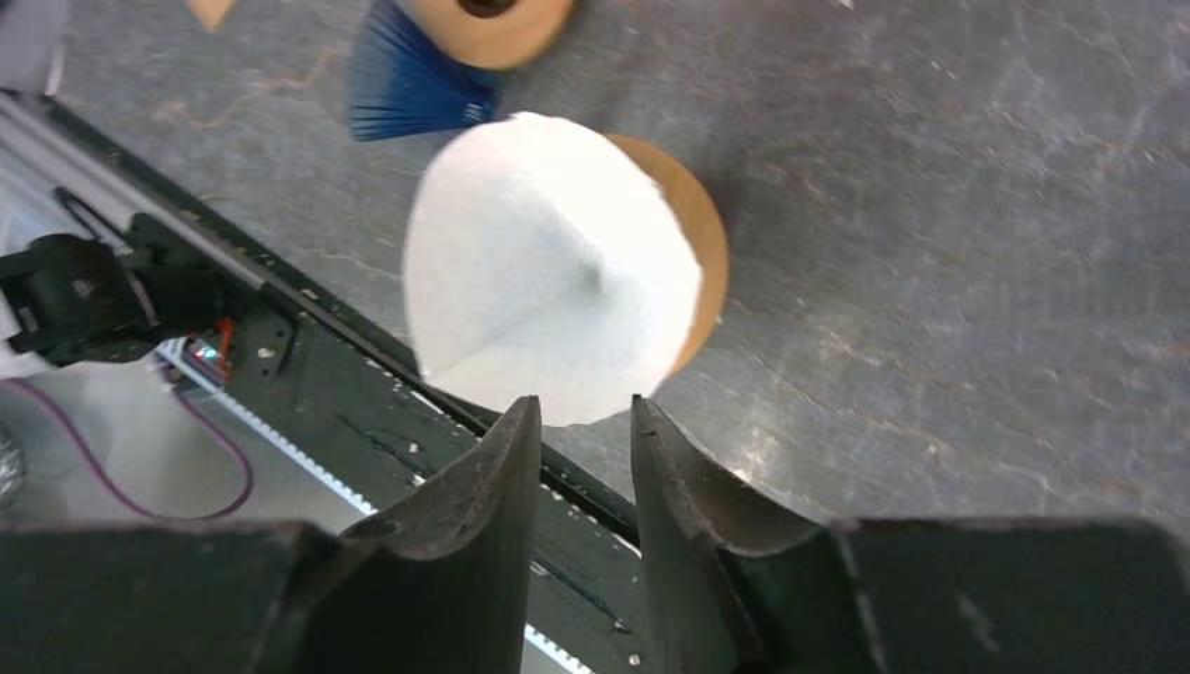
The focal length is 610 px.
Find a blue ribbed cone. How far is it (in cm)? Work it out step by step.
Position in the image: (414, 91)
Edges: (348, 70), (483, 70)
Span in the image = 483 - 348 = 135 px
Physical span ≈ 8.9 cm
Distance = focal length · physical span / span in the image = 610 · 8.9 / 135 = 40.2 cm
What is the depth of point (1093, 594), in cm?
3.1
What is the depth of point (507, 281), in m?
0.234
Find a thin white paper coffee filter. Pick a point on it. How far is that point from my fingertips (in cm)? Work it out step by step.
Where the fingertips would meet: pixel (584, 409), depth ≈ 14.9 cm
Thin white paper coffee filter: pixel (556, 274), depth ≈ 24.2 cm
Forward = object depth - fingertip depth = 24.2 - 14.9 = 9.3 cm
Right of the fingertips ≈ -1.2 cm
Down from the fingertips ≈ -4.3 cm
Straight-line distance = √(forward² + right² + down²) = √(9.3² + (-1.2)² + (-4.3)²) = 10.3 cm
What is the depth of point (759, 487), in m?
0.418
